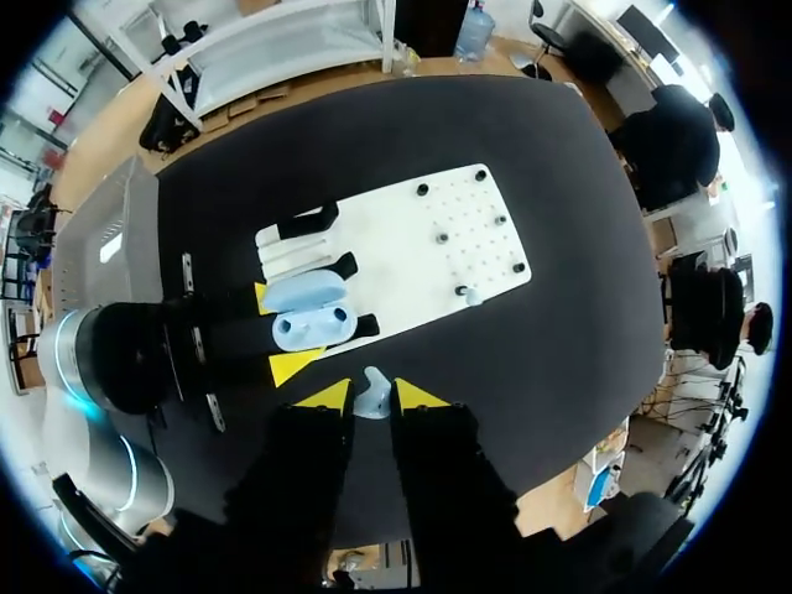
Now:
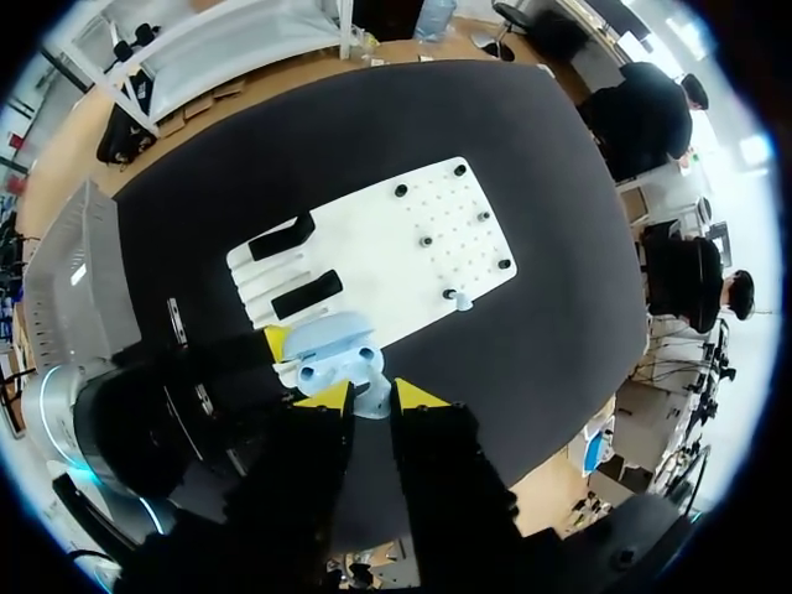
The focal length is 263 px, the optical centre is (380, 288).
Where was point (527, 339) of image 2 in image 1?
[538, 347]
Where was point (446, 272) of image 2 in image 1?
[459, 270]
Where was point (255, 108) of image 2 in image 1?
[294, 107]
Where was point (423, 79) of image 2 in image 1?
[449, 89]
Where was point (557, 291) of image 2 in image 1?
[572, 302]
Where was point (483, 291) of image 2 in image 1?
[495, 292]
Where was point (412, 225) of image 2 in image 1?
[431, 222]
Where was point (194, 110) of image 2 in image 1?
[239, 109]
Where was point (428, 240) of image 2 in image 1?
[445, 237]
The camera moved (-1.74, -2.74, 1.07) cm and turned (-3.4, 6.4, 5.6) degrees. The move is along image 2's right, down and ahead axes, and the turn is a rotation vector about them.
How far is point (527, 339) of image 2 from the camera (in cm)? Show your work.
In image 1: (538, 347)
Lens distortion: too large to triangulate
Estimated depth ≈ 29.6 cm
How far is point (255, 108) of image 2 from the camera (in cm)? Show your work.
In image 1: (294, 107)
Lens distortion: too large to triangulate
Estimated depth ≈ 25.1 cm
